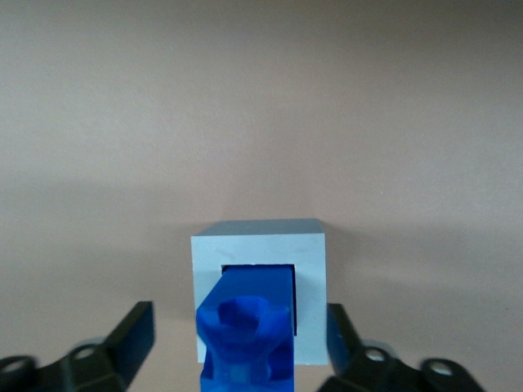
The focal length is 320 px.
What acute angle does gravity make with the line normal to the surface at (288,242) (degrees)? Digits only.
9
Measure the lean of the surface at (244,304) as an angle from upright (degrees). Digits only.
75
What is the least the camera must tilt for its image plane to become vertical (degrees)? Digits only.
84
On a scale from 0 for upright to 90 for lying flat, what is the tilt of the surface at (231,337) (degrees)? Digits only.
12
